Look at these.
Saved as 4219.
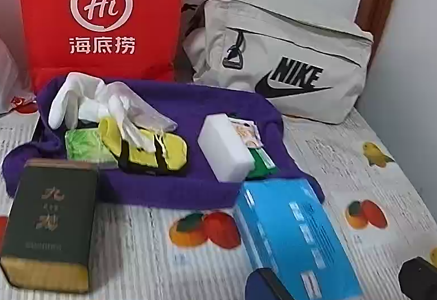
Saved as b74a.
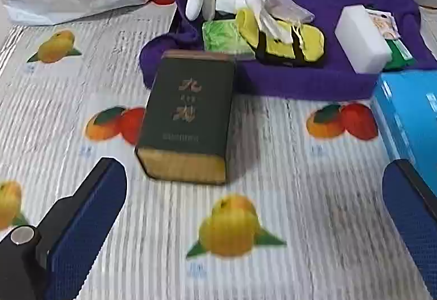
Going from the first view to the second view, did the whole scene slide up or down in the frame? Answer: up
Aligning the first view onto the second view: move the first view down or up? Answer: up
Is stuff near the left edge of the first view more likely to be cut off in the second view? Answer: no
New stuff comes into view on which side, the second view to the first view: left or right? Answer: right
